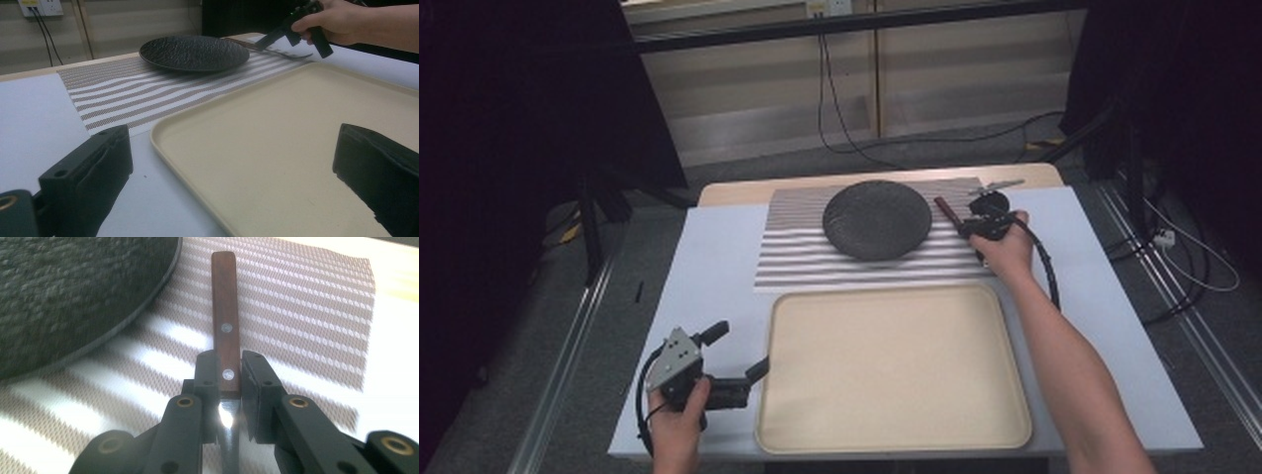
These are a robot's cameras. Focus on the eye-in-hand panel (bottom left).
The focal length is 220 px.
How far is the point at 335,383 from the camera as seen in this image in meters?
0.115

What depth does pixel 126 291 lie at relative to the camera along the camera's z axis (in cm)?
12.9

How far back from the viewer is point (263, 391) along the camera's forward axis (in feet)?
0.232

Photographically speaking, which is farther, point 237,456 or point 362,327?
point 362,327

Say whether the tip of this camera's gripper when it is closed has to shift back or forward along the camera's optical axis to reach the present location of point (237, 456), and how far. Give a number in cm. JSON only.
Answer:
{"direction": "back", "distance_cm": 2.7}

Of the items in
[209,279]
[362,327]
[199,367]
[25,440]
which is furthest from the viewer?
[209,279]

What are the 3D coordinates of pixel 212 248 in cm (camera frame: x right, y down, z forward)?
(0.3, -8.7, 17.3)

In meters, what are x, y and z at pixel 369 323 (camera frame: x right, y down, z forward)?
(0.101, -0.020, 0.134)

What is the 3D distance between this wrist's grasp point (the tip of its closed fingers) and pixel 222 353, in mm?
21

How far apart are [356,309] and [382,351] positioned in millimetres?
32

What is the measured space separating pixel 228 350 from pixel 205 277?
0.275 ft

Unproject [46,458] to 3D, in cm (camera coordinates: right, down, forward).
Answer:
(-7.6, 4.9, 10.0)

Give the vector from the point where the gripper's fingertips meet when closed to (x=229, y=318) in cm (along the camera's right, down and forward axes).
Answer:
(0.0, -2.5, -1.6)

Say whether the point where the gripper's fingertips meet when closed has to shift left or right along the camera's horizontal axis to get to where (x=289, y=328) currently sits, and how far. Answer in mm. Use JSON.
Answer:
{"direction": "right", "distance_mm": 42}

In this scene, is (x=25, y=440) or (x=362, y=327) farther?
(x=362, y=327)

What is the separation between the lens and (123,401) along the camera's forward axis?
0.113 metres

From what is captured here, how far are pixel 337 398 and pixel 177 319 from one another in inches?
4.03

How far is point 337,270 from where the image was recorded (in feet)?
0.525

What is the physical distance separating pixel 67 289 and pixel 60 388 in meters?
0.067

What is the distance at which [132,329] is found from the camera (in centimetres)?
13.5

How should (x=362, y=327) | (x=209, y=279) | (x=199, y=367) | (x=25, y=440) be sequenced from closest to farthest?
(x=199, y=367) → (x=25, y=440) → (x=362, y=327) → (x=209, y=279)

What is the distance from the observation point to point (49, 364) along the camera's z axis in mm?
98

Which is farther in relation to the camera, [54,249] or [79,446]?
[54,249]

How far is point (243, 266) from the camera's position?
0.162 meters

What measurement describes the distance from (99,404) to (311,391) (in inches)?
4.43

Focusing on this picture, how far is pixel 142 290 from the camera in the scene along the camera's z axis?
0.123 metres

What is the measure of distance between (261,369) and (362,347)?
0.274 ft
